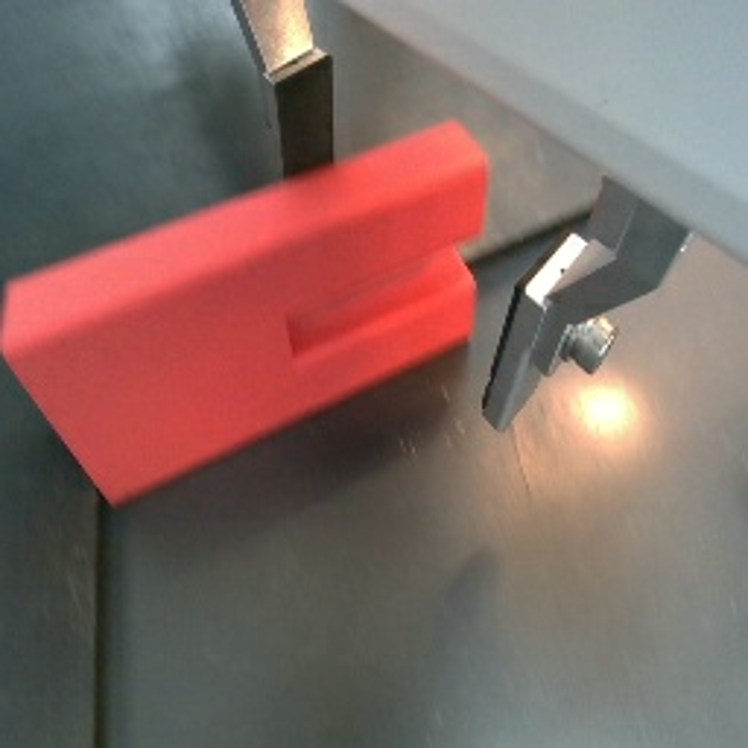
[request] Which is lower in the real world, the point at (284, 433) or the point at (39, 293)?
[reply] The point at (284, 433).
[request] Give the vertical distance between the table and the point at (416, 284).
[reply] 2.4 centimetres.
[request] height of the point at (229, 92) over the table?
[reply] 6.5 centimetres.
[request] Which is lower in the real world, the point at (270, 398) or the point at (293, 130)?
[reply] The point at (270, 398).
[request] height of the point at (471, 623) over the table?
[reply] 0.0 centimetres.
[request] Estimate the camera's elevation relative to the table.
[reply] 14.2 centimetres.
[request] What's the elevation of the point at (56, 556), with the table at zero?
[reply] 1.7 centimetres.
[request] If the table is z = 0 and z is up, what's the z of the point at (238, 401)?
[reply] 1.9 centimetres.
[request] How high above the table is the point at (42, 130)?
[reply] 6.8 centimetres.
